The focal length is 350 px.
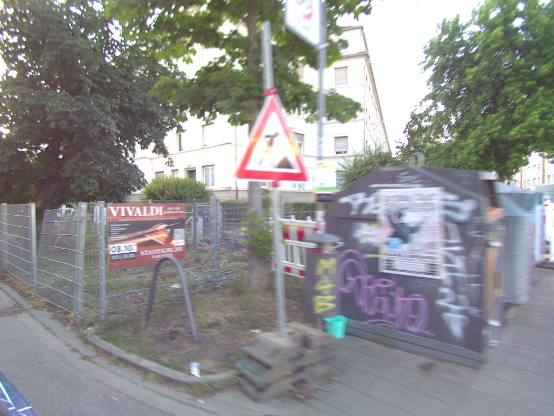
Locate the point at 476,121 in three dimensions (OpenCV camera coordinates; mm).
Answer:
(9287, -3916, 16243)

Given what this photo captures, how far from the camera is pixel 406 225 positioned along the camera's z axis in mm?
3348

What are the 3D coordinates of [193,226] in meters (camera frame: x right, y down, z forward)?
(-1.33, 0.29, 5.51)

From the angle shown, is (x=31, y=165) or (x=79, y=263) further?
(x=31, y=165)

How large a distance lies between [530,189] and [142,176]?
9066 mm

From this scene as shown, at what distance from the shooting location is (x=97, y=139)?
8.26 m

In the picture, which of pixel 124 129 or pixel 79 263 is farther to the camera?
pixel 124 129

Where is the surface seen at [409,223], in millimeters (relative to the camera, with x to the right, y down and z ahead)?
(1280, 149, 3364)

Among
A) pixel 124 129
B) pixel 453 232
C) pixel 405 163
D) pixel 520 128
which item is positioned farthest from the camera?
pixel 520 128

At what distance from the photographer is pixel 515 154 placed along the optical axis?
1461 cm

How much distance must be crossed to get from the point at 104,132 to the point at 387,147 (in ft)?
247

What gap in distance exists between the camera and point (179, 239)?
527 cm

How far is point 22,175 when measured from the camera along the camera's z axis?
31.7 ft

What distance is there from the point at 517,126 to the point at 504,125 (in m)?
1.62

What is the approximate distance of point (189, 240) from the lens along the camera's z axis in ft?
17.9

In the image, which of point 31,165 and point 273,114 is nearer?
point 273,114

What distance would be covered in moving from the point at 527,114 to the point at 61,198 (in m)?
17.6

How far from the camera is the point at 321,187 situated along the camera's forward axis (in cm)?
336

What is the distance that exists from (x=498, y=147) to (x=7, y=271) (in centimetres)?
1860

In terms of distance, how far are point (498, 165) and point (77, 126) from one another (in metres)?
17.2

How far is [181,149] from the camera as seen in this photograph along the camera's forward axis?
29344mm

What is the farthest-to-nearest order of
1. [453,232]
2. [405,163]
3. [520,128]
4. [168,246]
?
1. [520,128]
2. [168,246]
3. [405,163]
4. [453,232]

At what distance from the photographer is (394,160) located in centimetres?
351
